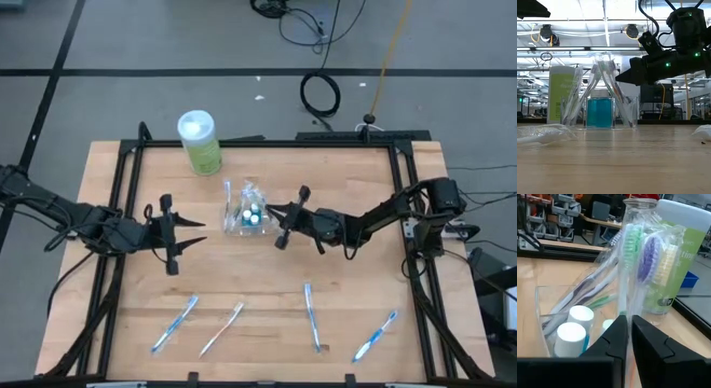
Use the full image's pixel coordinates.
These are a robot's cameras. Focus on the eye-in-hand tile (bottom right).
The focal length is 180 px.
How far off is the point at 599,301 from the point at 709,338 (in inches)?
10.92

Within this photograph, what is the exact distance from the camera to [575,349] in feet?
0.419

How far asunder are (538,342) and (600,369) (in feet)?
0.743

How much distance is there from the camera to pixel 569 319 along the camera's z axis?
0.148 m

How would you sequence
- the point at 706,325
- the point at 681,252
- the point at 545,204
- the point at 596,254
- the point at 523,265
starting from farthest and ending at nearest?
the point at 545,204, the point at 596,254, the point at 523,265, the point at 706,325, the point at 681,252

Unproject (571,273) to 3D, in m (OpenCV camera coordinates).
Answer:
(-0.109, -0.044, 0.441)

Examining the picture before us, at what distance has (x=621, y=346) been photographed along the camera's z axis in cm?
6.6

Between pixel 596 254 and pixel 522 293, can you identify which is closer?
pixel 522 293

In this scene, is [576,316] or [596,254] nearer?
[576,316]

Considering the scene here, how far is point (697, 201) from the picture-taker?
191.72 inches

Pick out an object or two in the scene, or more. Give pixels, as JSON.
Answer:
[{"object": "holder", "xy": [555, 310]}, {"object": "wrapped toothbrush", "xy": [624, 275]}]

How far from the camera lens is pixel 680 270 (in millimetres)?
326

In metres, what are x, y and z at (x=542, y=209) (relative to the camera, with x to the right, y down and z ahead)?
(-0.758, -0.861, 1.831)

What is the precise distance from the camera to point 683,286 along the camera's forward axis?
2.987 metres

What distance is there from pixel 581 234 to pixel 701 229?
346.9 centimetres

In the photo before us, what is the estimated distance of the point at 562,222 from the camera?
1937 millimetres

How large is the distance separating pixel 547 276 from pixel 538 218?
172.7 centimetres

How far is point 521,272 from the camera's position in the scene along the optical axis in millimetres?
382
